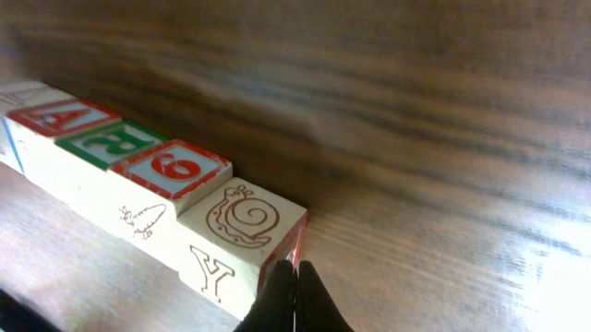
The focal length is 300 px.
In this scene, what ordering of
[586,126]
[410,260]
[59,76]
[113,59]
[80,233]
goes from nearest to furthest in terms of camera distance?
[586,126] < [410,260] < [113,59] < [59,76] < [80,233]

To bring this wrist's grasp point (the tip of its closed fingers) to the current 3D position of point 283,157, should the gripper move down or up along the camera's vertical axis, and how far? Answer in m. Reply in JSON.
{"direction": "up", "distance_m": 0.037}

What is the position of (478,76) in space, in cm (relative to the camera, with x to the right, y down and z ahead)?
(4.2, -2.0, 6.7)

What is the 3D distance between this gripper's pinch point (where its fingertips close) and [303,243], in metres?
0.02

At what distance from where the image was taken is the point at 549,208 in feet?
0.23

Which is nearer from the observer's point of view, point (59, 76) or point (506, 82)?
point (506, 82)

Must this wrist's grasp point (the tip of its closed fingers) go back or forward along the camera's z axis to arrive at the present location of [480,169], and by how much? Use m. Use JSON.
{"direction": "back", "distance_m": 0.020}

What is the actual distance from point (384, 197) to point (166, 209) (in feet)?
0.21

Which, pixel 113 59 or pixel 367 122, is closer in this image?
pixel 367 122

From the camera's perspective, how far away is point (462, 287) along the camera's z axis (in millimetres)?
90

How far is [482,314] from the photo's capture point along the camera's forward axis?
0.297 ft

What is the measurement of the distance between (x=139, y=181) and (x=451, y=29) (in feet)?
0.31

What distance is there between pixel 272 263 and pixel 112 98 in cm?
10.4

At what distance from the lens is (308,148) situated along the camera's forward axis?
95 millimetres

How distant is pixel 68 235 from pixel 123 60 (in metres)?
0.17

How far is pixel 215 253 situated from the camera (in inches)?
3.30

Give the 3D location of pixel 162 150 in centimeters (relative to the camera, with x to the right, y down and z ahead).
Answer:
(-4.7, -0.5, 10.9)

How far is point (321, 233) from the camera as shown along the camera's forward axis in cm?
10.7

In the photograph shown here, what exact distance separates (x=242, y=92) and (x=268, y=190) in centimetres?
3.6

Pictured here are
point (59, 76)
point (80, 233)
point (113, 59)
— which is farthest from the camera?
point (80, 233)

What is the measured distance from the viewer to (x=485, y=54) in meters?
0.07

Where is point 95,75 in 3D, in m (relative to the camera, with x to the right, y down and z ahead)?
(-0.086, -0.039, 0.130)

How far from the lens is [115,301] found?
227mm

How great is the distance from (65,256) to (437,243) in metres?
0.28

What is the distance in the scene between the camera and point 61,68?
14.0 cm

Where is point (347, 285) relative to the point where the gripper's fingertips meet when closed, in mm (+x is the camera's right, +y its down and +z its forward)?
(21, 10, 16)

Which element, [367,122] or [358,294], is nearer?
[367,122]
